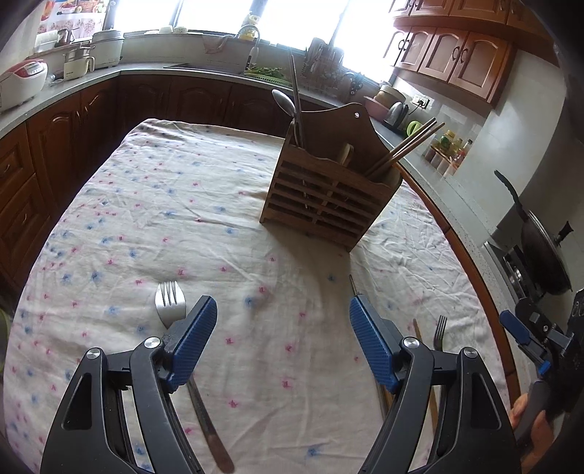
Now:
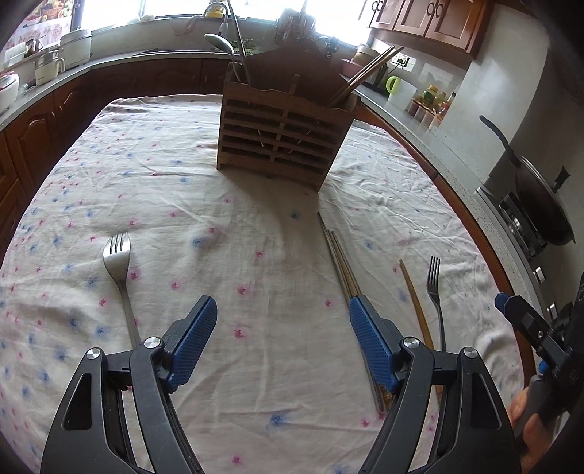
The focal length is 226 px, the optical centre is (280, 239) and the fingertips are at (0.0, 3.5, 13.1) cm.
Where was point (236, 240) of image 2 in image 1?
[282, 300]
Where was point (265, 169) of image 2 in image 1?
[305, 228]
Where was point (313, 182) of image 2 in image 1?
[347, 244]
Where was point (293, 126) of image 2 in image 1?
[338, 195]
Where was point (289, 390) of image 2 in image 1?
[324, 429]
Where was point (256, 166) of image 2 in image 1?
[298, 225]
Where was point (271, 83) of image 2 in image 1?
[320, 145]
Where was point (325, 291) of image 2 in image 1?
[354, 348]
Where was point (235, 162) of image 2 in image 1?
[279, 218]
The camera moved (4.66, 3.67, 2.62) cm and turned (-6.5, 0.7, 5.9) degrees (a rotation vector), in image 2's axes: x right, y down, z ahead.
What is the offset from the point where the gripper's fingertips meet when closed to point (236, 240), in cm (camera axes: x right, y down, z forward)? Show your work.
In image 1: (282, 300)
Lens distortion: small
Without the rotation = (282, 300) rotated by (6.5, -0.7, -5.9) degrees = (284, 273)
Shift in x = 284 - 236 = 48 px
Pixels from centre = 284 - 280 = 4 px
Depth = (focal length * move right - pixels from centre * move ahead) / shift = (226 * 4.66 - 4 * 2.62) / 48 = (1053.16 - 10.48) / 48 = 1042.68 / 48 = 21.7 cm
Right of the camera = (x - centre x) * depth / focal length = (236 - 280) * 21.7 / 226 = -4.2 cm
Down from the camera = (y - centre y) * depth / focal length = (240 - 239) * 21.7 / 226 = 0.1 cm
Offset = (right, down, depth) - fingertips = (-4.2, 0.1, 21.7) - (0.0, 3.5, 13.1) = (-4.2, -3.4, 8.6) cm
Between the fingers? no
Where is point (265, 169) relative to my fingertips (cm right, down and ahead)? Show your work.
In image 1: (305, 228)
Lens distortion: small
Without the rotation = (305, 228) rotated by (6.5, -0.7, -5.9) degrees = (300, 200)
Shift in x = 300 - 265 = 35 px
Pixels from centre = 300 - 280 = 20 px
Depth = (focal length * move right - pixels from centre * move ahead) / shift = (226 * 4.66 - 20 * 2.62) / 35 = (1053.16 - 52.4) / 35 = 1000.76 / 35 = 28.6 cm
Right of the camera ~ -2.1 cm
Down from the camera ~ -9.1 cm
Offset = (right, down, depth) - fingertips = (-2.1, -9.1, 28.6) - (0.0, 3.5, 13.1) = (-2.1, -12.6, 15.5) cm
Between the fingers? no
